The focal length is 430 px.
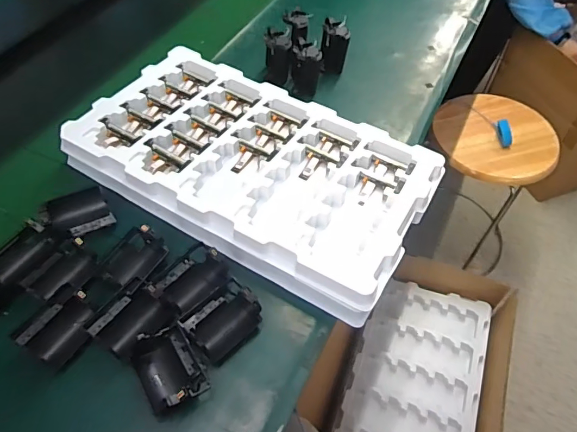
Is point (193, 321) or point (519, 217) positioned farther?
point (519, 217)

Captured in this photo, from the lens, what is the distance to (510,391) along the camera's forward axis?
1.108 m

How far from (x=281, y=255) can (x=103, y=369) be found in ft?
0.666

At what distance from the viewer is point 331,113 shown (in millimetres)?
590

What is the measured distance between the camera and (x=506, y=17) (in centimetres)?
136.8

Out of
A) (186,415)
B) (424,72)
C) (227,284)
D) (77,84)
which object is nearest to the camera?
(186,415)

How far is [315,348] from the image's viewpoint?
44.2 centimetres

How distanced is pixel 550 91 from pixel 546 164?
444 millimetres

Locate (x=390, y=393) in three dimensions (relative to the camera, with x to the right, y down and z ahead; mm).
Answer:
(204, 356, 867)

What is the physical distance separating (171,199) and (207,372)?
194 mm

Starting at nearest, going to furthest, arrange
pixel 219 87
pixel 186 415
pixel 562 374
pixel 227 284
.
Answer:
pixel 186 415 → pixel 227 284 → pixel 219 87 → pixel 562 374

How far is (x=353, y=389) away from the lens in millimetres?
870

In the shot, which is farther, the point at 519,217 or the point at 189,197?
the point at 519,217

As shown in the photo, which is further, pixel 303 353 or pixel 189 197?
pixel 189 197

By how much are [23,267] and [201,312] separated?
0.664 ft

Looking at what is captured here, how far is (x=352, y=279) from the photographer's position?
0.427 meters

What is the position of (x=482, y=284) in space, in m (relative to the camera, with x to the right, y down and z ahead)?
(0.425, 0.150, 0.947)

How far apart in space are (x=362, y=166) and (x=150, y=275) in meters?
0.284

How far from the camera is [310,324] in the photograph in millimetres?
450

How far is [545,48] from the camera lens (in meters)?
1.278

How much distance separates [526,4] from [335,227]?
45.40 inches

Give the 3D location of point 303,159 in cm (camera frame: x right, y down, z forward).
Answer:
(2.0, -7.2, 55.4)

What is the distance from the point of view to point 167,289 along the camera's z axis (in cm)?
44.7
